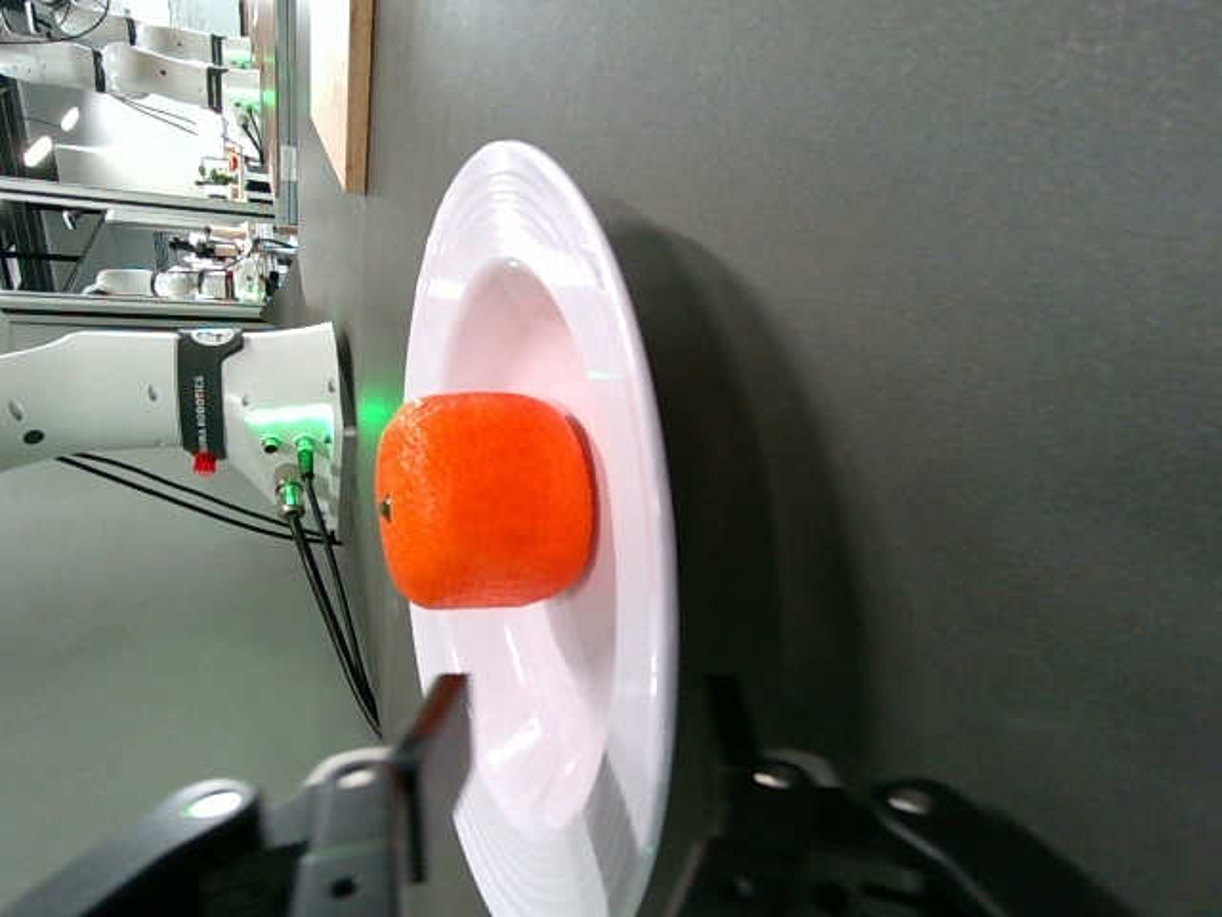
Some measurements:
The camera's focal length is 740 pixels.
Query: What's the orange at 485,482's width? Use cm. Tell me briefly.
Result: Edge to edge, the orange at 485,482 spans 6.0 centimetres.
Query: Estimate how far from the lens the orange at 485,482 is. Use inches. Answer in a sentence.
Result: From the lens, the orange at 485,482 is about 7.6 inches away.
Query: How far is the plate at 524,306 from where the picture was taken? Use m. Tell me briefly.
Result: The plate at 524,306 is at a depth of 0.217 metres.
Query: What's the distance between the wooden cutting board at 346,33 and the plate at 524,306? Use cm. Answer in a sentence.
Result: The direct distance between the wooden cutting board at 346,33 and the plate at 524,306 works out to 45.8 centimetres.
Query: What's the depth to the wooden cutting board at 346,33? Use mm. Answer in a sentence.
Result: The range from the camera to the wooden cutting board at 346,33 is 543 millimetres.
